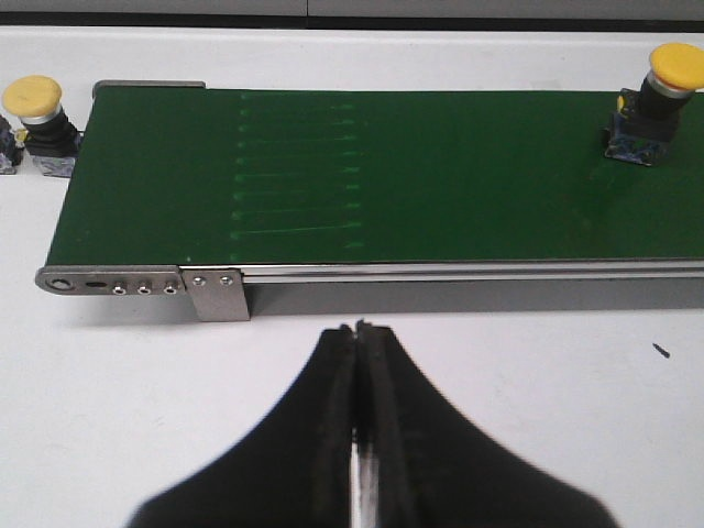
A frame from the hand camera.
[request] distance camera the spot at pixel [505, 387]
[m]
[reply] 0.359 meters, roughly.
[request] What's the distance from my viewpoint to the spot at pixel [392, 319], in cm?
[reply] It's 38.3 centimeters away.
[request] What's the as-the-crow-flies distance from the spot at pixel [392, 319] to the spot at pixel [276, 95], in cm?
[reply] It comes to 18.2 centimeters.
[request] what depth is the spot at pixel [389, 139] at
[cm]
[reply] 37.7 centimeters.
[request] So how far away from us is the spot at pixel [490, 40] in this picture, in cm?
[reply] About 55.1 centimeters.
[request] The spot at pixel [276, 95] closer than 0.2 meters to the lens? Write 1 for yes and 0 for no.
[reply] 0
